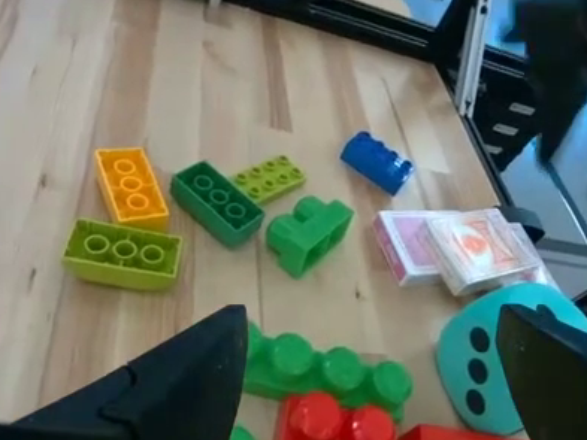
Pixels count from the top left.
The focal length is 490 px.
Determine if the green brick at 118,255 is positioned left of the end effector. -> yes
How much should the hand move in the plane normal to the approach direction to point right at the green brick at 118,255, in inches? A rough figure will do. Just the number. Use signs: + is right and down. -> [-6, 2]
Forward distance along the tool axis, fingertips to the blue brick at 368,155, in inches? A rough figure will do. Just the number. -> 14
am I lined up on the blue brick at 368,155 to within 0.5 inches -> no
